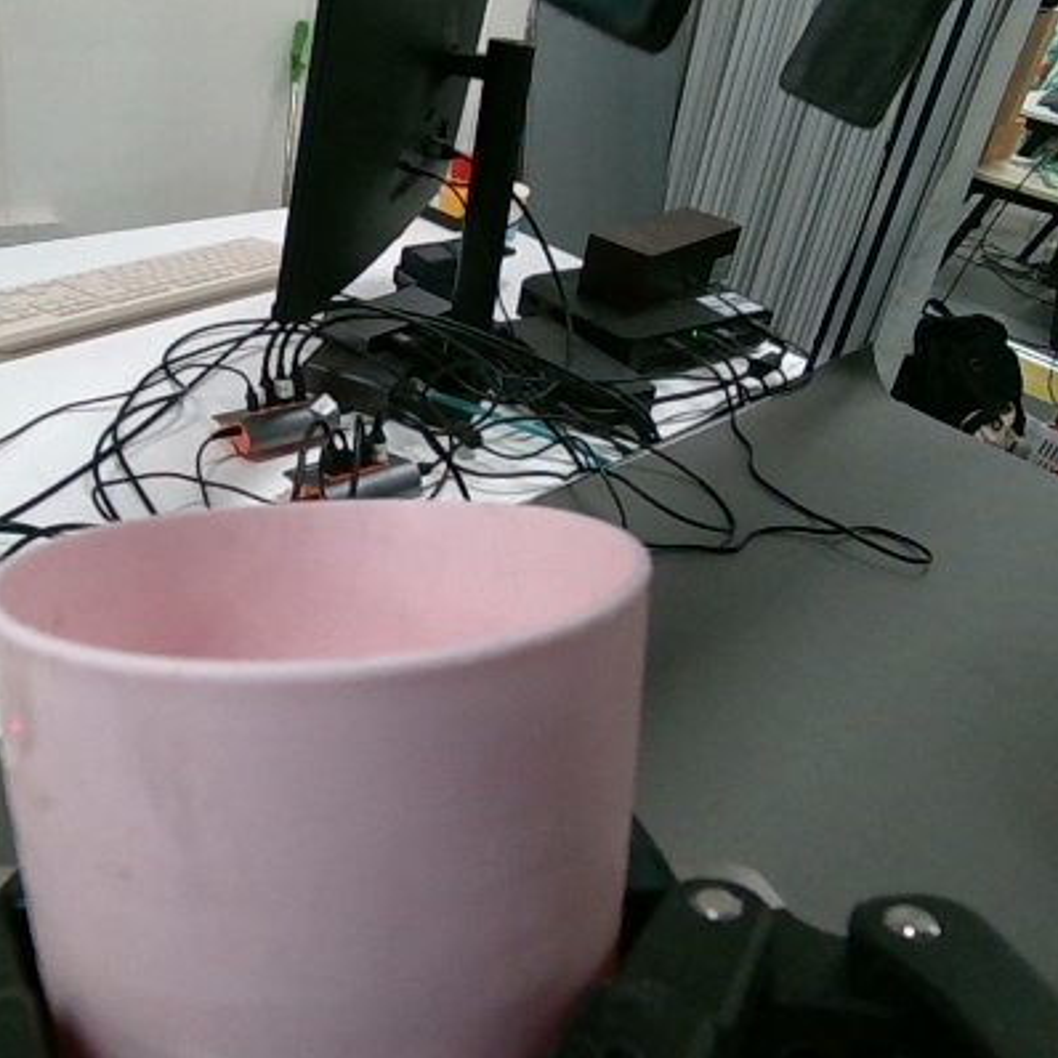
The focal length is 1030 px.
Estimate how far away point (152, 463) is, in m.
0.84
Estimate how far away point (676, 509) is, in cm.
88.8
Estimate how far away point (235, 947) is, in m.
0.09
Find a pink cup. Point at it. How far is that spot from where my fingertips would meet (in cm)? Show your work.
Where the fingertips would meet: pixel (364, 844), depth ≈ 16.4 cm
Pink cup: pixel (322, 737), depth ≈ 8.0 cm
Forward = object depth - fingertip depth = 8.0 - 16.4 = -8.4 cm
Right of the fingertips ≈ 0.2 cm
Down from the fingertips ≈ -4.0 cm
Distance = √(forward² + right² + down²) = √((-8.4)² + 0.2² + (-4.0)²) = 9.3 cm
